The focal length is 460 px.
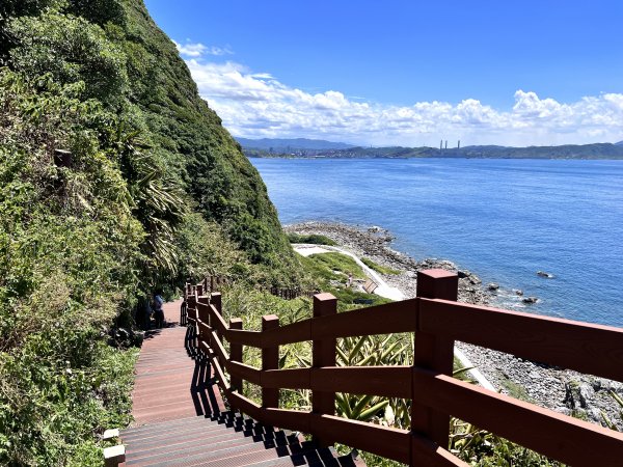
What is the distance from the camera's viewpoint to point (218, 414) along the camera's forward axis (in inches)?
228

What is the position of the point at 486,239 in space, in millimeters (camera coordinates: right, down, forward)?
(24411, 797, 63500)

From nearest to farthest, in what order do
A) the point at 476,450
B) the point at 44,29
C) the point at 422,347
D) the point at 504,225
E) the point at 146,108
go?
the point at 422,347
the point at 476,450
the point at 44,29
the point at 146,108
the point at 504,225

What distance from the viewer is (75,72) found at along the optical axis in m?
10.3

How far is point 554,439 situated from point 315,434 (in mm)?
1999

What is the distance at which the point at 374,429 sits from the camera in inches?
100

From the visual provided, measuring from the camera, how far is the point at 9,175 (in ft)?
19.7

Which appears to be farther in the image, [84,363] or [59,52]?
[59,52]

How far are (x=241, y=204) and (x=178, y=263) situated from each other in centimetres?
1589

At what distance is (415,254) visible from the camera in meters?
55.9

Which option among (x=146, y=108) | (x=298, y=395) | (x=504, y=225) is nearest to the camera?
(x=298, y=395)

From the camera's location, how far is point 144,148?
498 inches

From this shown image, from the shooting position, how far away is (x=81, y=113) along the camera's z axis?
28.8 ft

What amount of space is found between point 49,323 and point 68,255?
141 centimetres

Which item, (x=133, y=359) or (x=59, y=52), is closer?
(x=133, y=359)

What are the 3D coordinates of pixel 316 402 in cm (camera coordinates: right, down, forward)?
(3, 119, 321)

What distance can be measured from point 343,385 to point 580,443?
61.1 inches

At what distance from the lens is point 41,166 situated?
718cm

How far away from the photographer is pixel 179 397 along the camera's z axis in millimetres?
6699

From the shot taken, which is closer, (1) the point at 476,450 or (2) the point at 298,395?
(1) the point at 476,450

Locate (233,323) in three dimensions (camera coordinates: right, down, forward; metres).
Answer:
(-0.87, 1.00, 5.05)

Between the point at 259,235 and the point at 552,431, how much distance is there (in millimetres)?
27350

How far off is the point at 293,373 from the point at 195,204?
24121 millimetres
